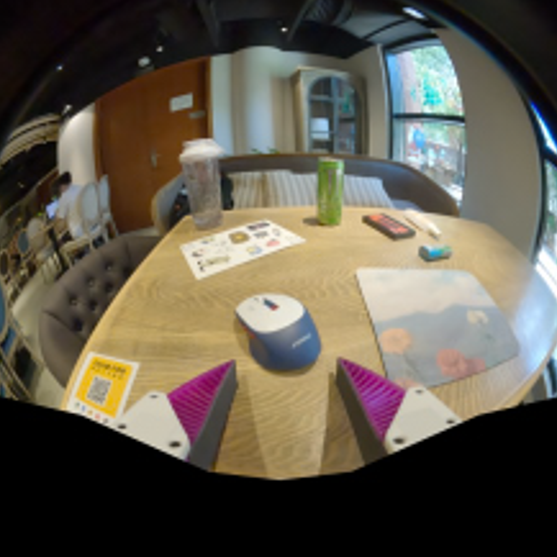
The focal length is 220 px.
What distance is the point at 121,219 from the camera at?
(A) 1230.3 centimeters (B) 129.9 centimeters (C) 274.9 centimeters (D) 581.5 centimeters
(C)
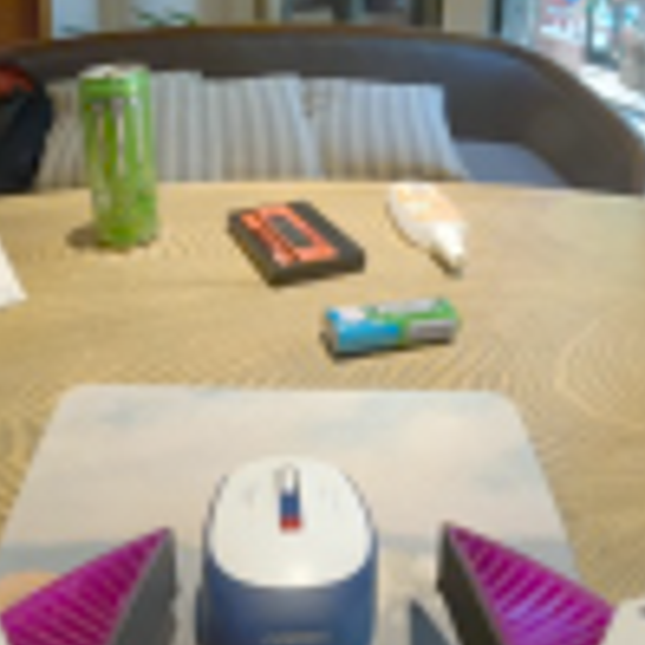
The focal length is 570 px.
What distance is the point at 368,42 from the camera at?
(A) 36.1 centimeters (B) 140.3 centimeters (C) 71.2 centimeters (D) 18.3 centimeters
(B)
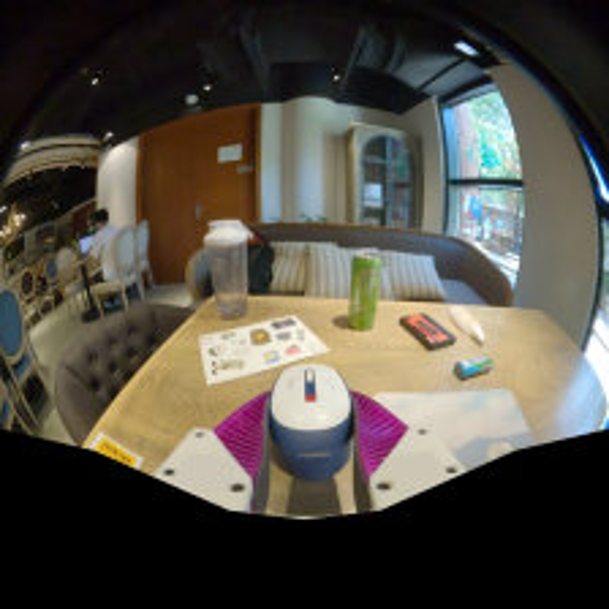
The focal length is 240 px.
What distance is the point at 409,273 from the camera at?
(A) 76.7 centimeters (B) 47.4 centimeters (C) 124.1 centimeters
(C)
